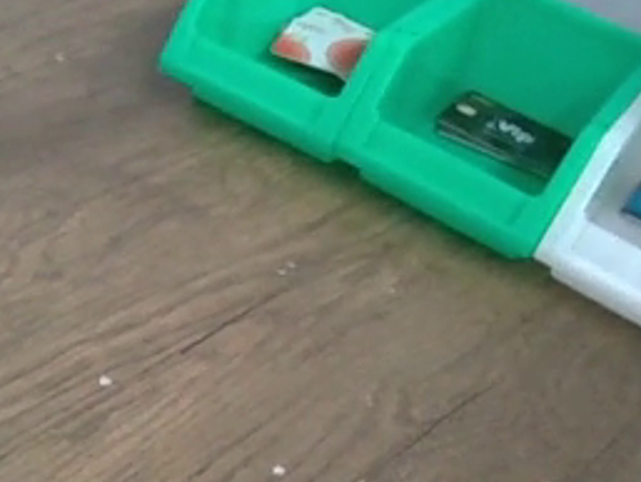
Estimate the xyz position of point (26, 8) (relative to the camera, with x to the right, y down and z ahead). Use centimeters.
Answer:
(-19.6, -15.4, 65.8)

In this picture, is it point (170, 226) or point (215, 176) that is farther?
point (215, 176)

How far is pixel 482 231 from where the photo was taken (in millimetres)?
525

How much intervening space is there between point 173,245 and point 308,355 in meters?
0.096

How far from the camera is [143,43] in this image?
0.653 metres

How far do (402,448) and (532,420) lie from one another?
0.228ft

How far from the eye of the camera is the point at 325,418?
42.9cm

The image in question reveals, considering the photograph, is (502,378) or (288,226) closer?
(502,378)

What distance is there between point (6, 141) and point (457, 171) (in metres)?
0.246

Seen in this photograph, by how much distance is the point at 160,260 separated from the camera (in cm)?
48.7

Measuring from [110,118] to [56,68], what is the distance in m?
0.063

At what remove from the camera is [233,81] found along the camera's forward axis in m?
0.568

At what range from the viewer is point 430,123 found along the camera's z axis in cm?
63.7

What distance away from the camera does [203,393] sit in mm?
424

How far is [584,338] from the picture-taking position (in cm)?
51.0

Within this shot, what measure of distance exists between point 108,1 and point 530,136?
0.985ft

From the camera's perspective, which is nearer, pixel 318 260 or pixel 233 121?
pixel 318 260

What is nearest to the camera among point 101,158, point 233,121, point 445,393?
point 445,393

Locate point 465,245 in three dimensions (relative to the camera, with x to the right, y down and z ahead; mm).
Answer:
(79, 4, 552)

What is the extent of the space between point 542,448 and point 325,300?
0.414 feet

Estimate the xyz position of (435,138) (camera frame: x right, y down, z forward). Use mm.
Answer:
(70, -62, 625)

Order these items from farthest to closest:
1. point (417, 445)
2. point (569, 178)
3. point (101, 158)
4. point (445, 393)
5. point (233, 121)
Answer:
point (233, 121), point (101, 158), point (569, 178), point (445, 393), point (417, 445)

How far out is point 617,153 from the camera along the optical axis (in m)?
0.507
